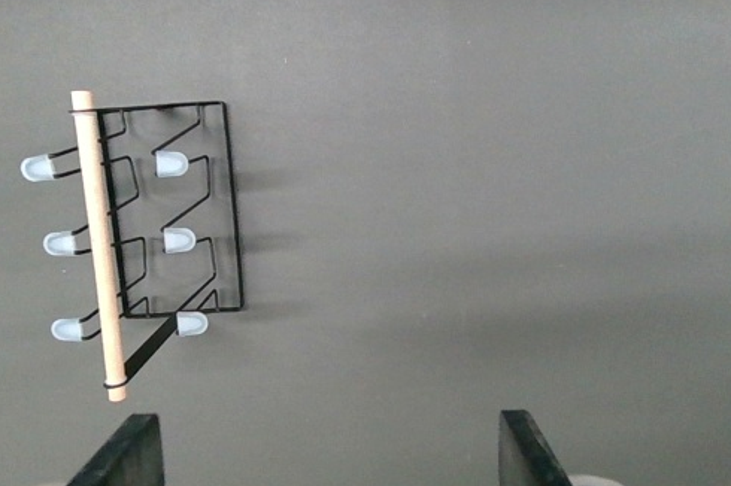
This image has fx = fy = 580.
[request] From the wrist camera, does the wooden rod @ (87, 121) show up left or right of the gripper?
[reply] left
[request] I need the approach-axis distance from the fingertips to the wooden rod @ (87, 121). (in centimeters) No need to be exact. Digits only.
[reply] 26
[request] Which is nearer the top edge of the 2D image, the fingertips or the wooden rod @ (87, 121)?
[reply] the wooden rod @ (87, 121)
